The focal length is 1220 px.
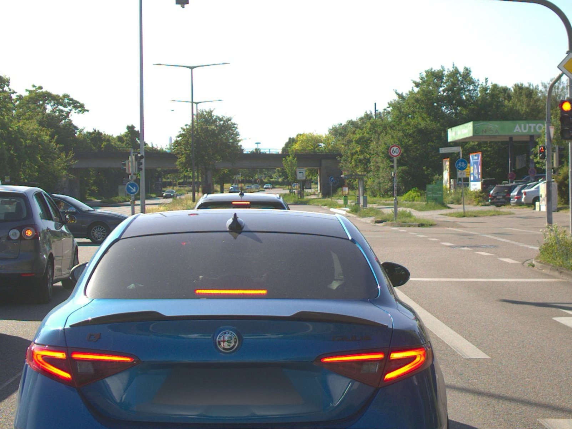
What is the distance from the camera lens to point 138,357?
4575 mm

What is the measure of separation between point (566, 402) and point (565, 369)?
1877mm

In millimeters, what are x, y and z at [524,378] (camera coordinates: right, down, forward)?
(1991, 1359, 10228)

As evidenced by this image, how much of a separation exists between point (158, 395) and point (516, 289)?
615 inches

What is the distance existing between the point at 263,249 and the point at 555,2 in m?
21.2

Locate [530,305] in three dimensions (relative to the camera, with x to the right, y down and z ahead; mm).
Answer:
(3342, 1239, 16777)

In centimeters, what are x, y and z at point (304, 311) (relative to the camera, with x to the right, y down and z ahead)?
(7, 39, 489)

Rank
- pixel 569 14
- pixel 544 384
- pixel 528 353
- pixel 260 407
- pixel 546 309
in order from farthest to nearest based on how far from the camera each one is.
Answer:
pixel 569 14 > pixel 546 309 > pixel 528 353 > pixel 544 384 > pixel 260 407

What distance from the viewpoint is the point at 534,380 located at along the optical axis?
10.1 m

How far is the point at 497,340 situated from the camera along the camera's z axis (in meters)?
12.8

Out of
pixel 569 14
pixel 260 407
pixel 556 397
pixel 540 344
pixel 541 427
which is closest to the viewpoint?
pixel 260 407

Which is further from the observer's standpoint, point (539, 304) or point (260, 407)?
point (539, 304)

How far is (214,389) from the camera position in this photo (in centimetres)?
455

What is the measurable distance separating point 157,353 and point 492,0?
21.1 meters

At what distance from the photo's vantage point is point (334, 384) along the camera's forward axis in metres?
4.67

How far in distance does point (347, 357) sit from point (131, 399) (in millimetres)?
830

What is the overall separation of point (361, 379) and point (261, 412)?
0.41m

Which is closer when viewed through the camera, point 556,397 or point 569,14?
point 556,397

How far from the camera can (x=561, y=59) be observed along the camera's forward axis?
24612 millimetres

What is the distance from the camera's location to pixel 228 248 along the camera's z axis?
4993 millimetres

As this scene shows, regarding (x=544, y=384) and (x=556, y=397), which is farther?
(x=544, y=384)

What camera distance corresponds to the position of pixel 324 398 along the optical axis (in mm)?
4651

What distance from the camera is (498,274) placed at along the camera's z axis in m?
22.5
